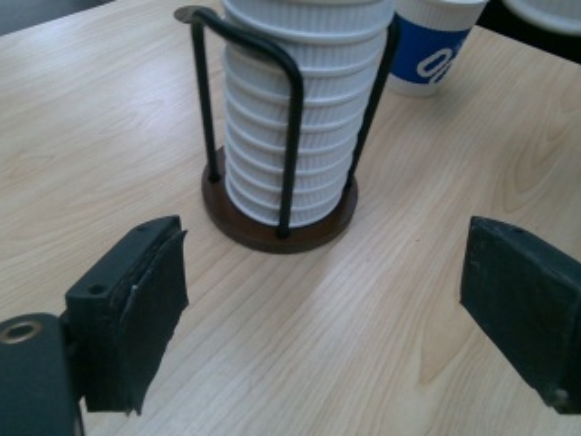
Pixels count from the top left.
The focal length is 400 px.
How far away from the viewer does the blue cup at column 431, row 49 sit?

~33.8 cm

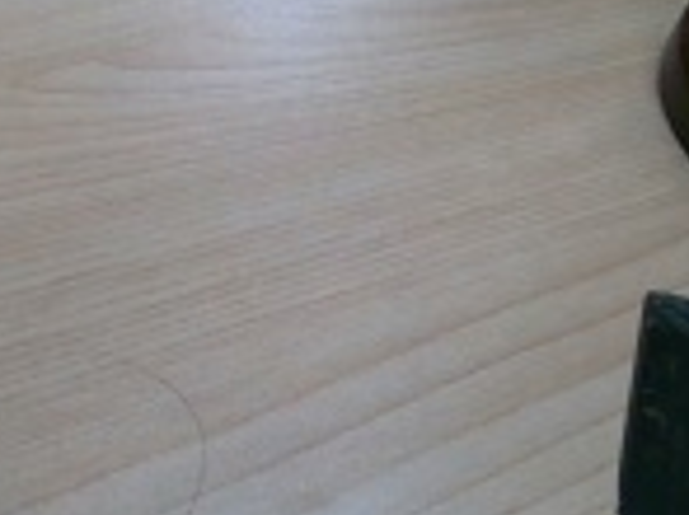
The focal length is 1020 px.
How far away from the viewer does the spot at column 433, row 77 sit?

~26.7 cm

